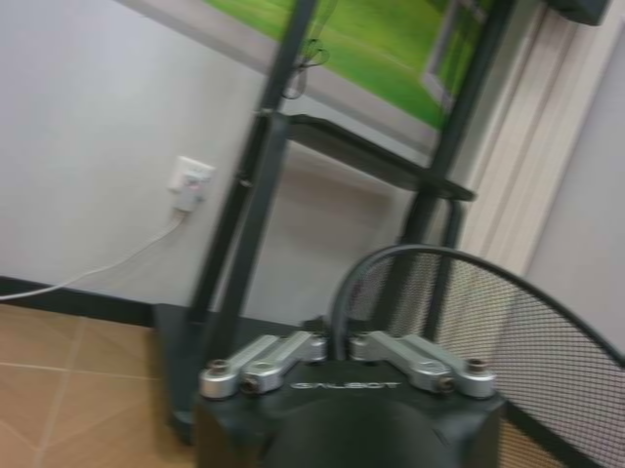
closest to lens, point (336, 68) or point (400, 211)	point (336, 68)
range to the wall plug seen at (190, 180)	90.5 centimetres
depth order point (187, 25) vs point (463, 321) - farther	point (463, 321)
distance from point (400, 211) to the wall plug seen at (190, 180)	63.3 centimetres
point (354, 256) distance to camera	116.8 centimetres
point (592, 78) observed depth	118.6 centimetres
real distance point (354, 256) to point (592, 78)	92.6 centimetres
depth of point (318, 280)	113.9 centimetres
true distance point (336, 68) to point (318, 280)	58.8 centimetres
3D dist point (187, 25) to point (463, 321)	111.3 centimetres
